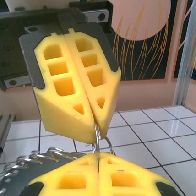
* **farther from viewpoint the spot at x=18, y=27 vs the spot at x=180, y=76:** The spot at x=180, y=76.
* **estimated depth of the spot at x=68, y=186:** 2.8 in.
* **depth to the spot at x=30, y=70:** 3.7 in.
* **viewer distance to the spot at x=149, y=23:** 27.2 in.
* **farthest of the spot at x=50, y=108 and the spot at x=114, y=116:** The spot at x=114, y=116.
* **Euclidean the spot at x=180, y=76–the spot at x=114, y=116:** 14.3 in.
